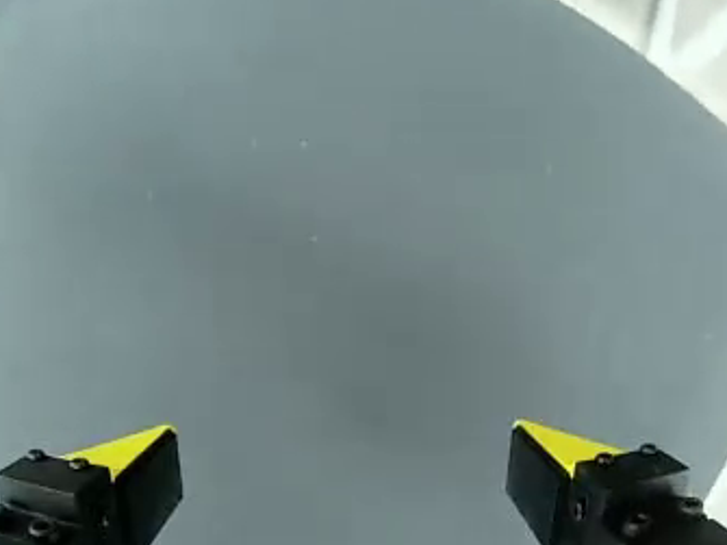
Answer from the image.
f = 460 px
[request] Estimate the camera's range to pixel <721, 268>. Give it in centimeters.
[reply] 30.3 cm.
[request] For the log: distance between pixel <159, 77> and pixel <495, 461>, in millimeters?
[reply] 396 mm.
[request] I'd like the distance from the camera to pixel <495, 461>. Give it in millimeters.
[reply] 299 mm.
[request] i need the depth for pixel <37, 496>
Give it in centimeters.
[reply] 6.7 cm.
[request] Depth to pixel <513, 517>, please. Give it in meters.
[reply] 0.295 m.
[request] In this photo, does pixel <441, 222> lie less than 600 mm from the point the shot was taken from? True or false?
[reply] True.
